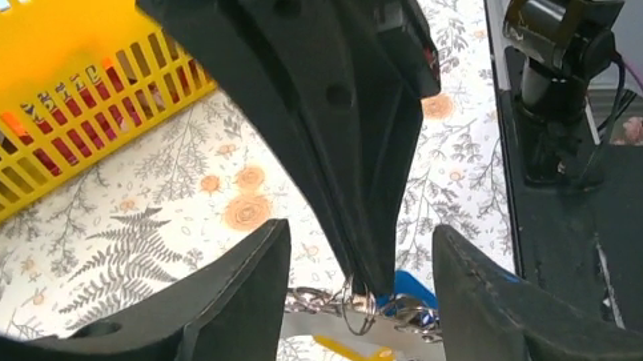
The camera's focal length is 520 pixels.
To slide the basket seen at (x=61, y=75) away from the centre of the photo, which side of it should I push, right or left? Right
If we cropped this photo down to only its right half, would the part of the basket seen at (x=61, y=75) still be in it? No
